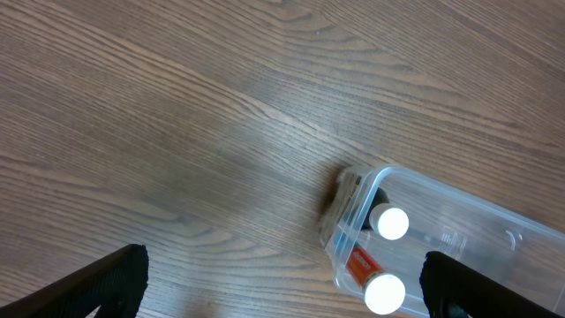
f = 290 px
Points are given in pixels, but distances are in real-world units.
Input: how far between point (x=249, y=41) and point (x=533, y=267)
Answer in a sentence.
Output: The vector from point (x=249, y=41) to point (x=533, y=267) has a length of 0.519 meters.
Input: Let me know the depth of point (x=299, y=173). Answer in a sentence.
Output: Point (x=299, y=173) lies at roughly 0.355 meters from the camera.
Input: what depth is point (x=374, y=80) at
Answer in a sentence.
Output: Relative to the camera, point (x=374, y=80) sits at a depth of 0.360 meters.
Input: how far point (x=499, y=92) from point (x=374, y=80)
Answer in a sentence.
Output: Between point (x=499, y=92) and point (x=374, y=80), the distance is 0.184 meters.
Input: Who's farther from the camera here, point (x=499, y=92) or point (x=249, y=41)? Answer in a sentence.
Output: When point (x=499, y=92) and point (x=249, y=41) are compared by camera distance, the farther is point (x=499, y=92).
